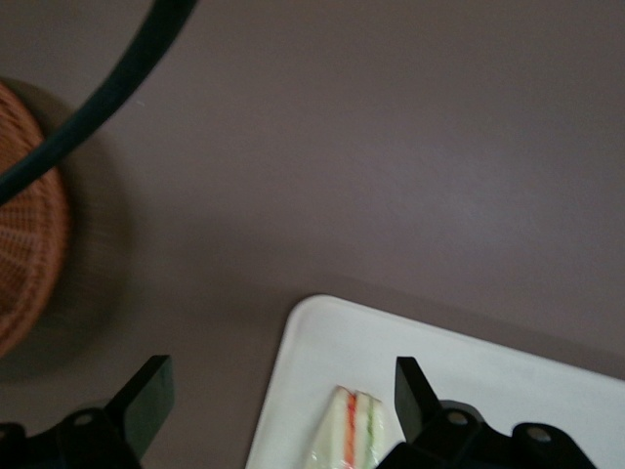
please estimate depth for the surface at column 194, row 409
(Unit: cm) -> 37.1 cm
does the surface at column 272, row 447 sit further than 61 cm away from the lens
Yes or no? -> no
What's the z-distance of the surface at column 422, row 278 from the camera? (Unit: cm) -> 34.8 cm
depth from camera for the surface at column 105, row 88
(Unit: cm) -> 12.1 cm
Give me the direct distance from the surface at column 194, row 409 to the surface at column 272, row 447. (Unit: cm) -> 8.5 cm
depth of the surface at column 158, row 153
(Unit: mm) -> 350 mm
